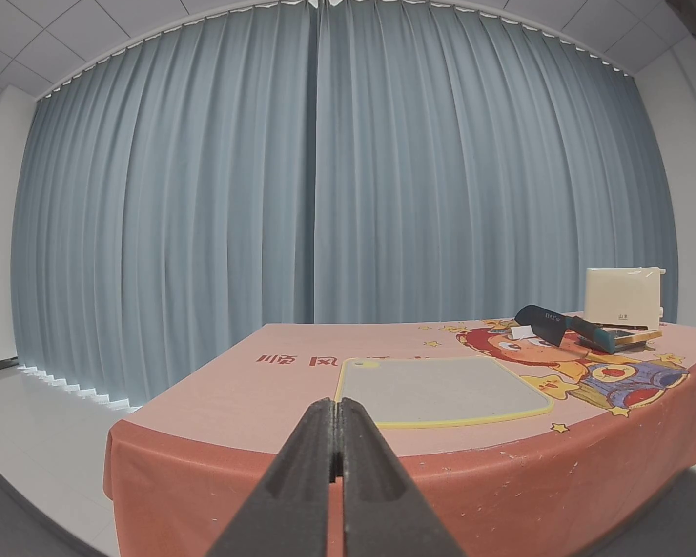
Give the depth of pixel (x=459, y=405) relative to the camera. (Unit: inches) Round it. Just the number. 10
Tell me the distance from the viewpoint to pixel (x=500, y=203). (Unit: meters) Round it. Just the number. 1.23
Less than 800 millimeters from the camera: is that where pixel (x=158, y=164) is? No.
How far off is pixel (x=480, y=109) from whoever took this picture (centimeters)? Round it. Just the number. 124
